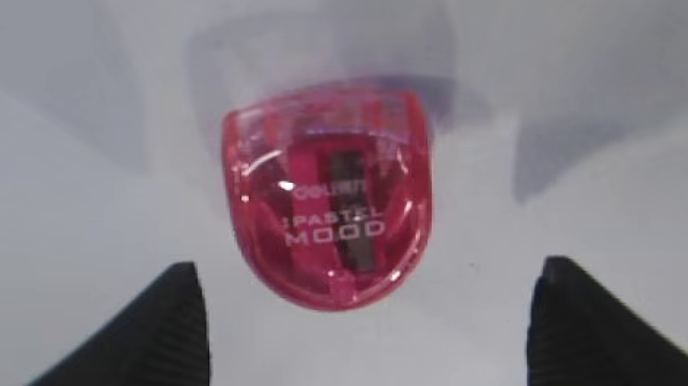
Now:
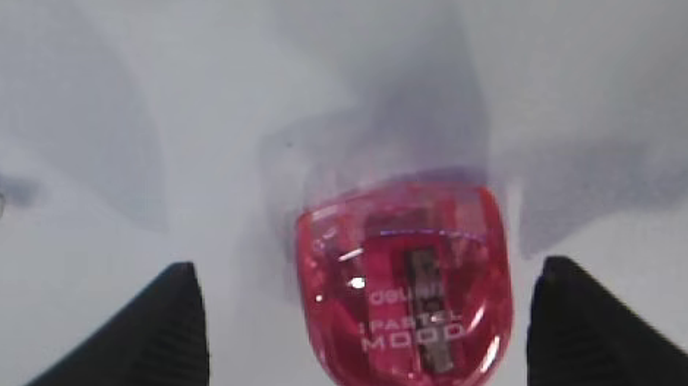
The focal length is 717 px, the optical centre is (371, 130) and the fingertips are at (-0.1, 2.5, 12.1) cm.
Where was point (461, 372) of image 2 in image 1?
[382, 268]
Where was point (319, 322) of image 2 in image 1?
[244, 220]
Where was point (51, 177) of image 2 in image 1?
out of view
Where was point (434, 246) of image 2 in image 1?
[359, 146]
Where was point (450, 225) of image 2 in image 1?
[375, 127]
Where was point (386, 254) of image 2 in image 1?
[312, 154]
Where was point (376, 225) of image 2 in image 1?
[303, 125]
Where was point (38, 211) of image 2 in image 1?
out of view
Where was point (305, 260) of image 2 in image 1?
[231, 160]
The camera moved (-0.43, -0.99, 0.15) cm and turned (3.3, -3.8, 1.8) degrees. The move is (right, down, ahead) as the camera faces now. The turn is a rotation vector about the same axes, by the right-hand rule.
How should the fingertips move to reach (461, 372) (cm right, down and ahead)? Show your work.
Match in image 1: (382, 268)
Lens distortion: small
Corrected for the turn = (382, 268) rotated by (-3.3, 3.8, -1.8) degrees = (435, 311)
Shift in y = 311 - 372 = -61 px
Pixels from centre = 311 - 130 = 181 px
Depth = (focal length * move down - pixels from centre * move ahead) / shift = (717 * (-0.99) - 181 * 0.15) / (-61) = (-709.83 - 27.15) / (-61) = -736.98 / (-61) = 12.1 cm
Right of the camera = (x - centre x) * depth / focal length = (461 - 371) * 12.1 / 717 = 1.5 cm
Down from the camera = (y - centre y) * depth / focal length = (372 - 130) * 12.1 / 717 = 4.1 cm
From the fingertips = (right, down, depth) - fingertips = (1.5, 4.1, 12.1) - (-0.1, 2.5, 12.1) = (1.6, 1.6, 0.0) cm
Is that point where the fingertips would close? maybe
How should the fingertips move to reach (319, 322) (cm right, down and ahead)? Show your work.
Match in image 1: (244, 220)
Lens distortion: small
Corrected for the turn = (244, 220) rotated by (-3.3, 3.8, -1.8) degrees = (295, 264)
Shift in y = 264 - 322 = -58 px
Pixels from centre = 264 - 130 = 134 px
Depth = (focal length * move down - pixels from centre * move ahead) / shift = (717 * (-0.99) - 134 * 0.15) / (-58) = (-709.83 - 20.1) / (-58) = -729.93 / (-58) = 12.6 cm
Right of the camera = (x - centre x) * depth / focal length = (319 - 371) * 12.6 / 717 = -0.9 cm
Down from the camera = (y - centre y) * depth / focal length = (322 - 130) * 12.6 / 717 = 3.4 cm
From the fingertips = (right, down, depth) - fingertips = (-0.9, 3.4, 12.6) - (-0.1, 2.5, 12.1) = (-0.8, 0.9, 0.5) cm
Is that point where the fingertips would close? yes
